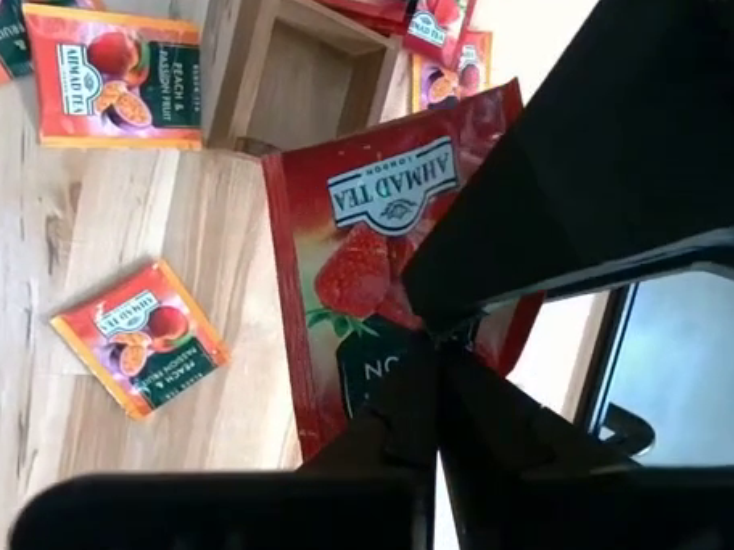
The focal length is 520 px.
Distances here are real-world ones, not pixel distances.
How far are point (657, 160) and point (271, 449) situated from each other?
341 millimetres

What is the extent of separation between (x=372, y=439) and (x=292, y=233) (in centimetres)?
6.3

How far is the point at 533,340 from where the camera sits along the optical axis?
461mm

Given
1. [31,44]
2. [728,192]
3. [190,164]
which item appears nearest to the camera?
[728,192]

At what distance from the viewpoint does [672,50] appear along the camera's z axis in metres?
0.069

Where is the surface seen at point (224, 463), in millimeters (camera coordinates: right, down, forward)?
(-94, 125, 350)

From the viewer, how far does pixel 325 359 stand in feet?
0.377

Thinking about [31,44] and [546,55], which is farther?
[546,55]

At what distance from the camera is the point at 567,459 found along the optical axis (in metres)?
0.059

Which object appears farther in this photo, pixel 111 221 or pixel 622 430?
pixel 622 430

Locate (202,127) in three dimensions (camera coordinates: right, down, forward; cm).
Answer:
(-9.2, -8.3, 29.7)

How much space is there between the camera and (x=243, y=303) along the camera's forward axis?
0.333 metres

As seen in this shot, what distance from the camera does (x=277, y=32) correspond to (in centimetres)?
30.2

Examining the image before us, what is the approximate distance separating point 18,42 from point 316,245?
227 millimetres

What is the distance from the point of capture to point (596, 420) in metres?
0.515

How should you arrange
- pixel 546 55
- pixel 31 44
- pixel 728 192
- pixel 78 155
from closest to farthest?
pixel 728 192, pixel 31 44, pixel 78 155, pixel 546 55

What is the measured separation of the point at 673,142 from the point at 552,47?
1.266 feet

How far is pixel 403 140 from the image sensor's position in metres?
0.111

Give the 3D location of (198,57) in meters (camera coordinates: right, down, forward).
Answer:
(-0.090, -0.118, 0.285)

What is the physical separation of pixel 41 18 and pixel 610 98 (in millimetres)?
270

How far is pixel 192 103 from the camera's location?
0.951 ft

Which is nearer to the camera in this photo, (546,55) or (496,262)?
(496,262)

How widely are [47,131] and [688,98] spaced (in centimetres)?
28.5
